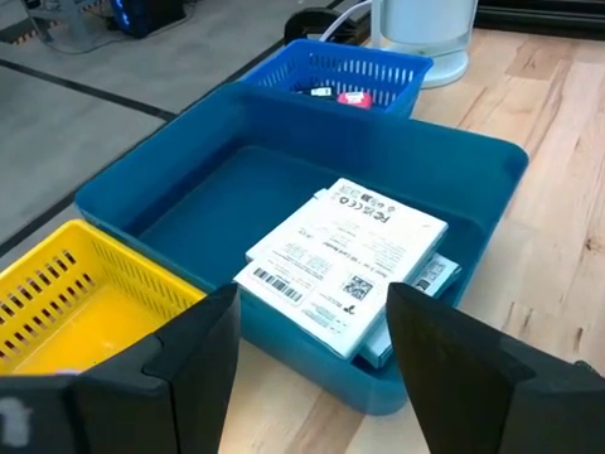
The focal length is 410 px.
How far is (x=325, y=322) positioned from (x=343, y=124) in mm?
170

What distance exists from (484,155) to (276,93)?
0.579ft

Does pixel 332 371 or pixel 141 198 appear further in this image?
pixel 141 198

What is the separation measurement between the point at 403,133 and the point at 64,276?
0.260 metres

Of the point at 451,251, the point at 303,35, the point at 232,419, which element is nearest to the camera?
the point at 232,419

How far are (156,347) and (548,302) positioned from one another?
263mm

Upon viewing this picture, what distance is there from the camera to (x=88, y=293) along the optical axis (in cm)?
29.0

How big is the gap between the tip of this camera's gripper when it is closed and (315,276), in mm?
135

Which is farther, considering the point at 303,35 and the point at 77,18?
the point at 77,18

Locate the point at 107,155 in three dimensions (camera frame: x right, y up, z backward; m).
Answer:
(-0.935, 0.342, -1.909)

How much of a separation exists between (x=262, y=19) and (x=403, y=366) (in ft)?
10.401

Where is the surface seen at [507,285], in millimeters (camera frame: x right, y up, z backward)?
(133, -38, -271)

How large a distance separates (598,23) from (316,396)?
518 millimetres

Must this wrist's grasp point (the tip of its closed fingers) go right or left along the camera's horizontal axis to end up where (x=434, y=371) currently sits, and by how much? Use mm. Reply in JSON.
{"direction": "right", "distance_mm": 22}

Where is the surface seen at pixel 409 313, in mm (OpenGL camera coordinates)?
(24, -19, -93)

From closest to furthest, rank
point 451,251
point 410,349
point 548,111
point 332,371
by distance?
point 410,349
point 332,371
point 451,251
point 548,111

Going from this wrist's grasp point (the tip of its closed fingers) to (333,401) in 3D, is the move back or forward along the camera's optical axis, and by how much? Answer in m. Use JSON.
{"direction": "forward", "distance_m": 0.120}

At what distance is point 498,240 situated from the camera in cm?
29.8

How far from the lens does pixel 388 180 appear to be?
33.3cm

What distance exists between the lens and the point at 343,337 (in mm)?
218

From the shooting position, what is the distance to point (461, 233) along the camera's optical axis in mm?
301

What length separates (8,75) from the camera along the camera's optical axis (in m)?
2.742

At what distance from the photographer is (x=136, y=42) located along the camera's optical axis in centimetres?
286.3

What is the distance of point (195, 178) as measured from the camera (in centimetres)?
36.2

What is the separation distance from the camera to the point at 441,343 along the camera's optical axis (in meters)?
0.080

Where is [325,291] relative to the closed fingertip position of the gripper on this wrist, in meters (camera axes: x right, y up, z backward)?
(0.009, -0.017, -0.127)

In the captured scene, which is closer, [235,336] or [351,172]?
[235,336]
